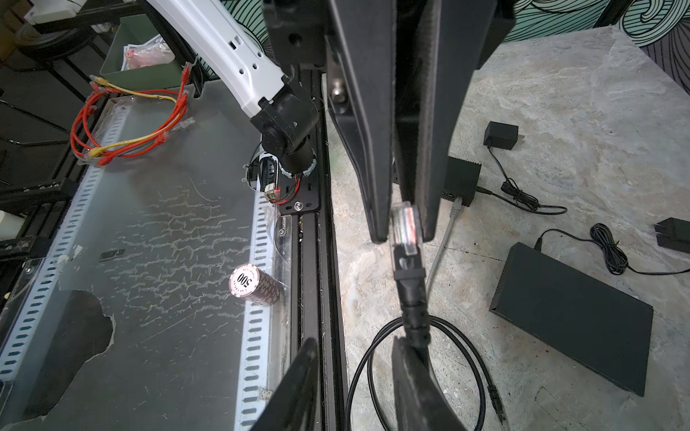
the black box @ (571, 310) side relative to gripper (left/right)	right
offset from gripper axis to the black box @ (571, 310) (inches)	right 11, down 6
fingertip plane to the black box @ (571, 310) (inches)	6
